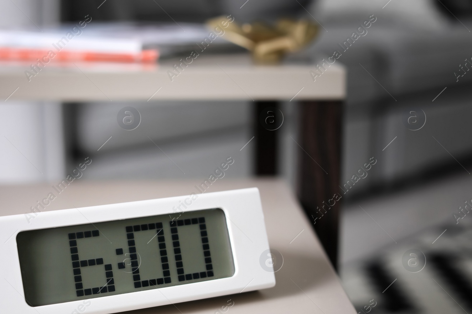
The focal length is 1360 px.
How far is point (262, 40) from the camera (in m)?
1.141
